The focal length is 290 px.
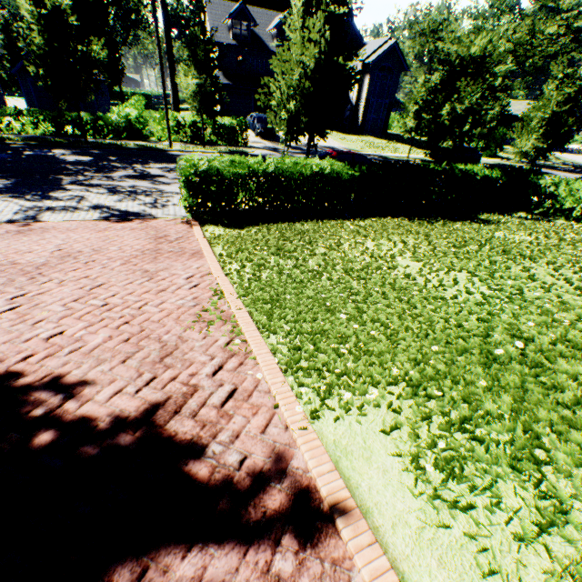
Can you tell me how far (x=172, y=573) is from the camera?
1.75 metres

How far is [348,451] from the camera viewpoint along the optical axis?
251cm

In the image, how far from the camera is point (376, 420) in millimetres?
2764

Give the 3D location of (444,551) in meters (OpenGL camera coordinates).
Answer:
(1.00, -1.70, -1.90)

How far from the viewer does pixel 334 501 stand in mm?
2084

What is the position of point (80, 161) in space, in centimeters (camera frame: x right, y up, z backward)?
(-1038, 639, -1435)

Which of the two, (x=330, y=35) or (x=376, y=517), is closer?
(x=376, y=517)

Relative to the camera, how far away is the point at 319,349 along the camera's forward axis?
354 cm

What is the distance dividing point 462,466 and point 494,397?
73 cm

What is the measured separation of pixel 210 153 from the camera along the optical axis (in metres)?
19.7

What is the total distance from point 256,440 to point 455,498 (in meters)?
1.58

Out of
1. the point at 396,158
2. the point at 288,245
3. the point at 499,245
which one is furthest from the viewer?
the point at 396,158

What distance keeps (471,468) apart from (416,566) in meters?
0.83

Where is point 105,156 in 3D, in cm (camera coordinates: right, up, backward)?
(-1006, 726, -1574)

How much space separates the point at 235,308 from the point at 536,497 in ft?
11.9

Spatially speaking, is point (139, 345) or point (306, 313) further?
point (306, 313)

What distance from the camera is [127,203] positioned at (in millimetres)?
9797

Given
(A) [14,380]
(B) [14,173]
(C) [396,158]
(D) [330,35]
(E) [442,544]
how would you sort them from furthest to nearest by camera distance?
1. (C) [396,158]
2. (B) [14,173]
3. (D) [330,35]
4. (A) [14,380]
5. (E) [442,544]

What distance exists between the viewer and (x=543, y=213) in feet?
41.1

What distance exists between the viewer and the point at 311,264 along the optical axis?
6242mm

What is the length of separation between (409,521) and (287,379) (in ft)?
5.18

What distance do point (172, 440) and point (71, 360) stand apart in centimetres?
172
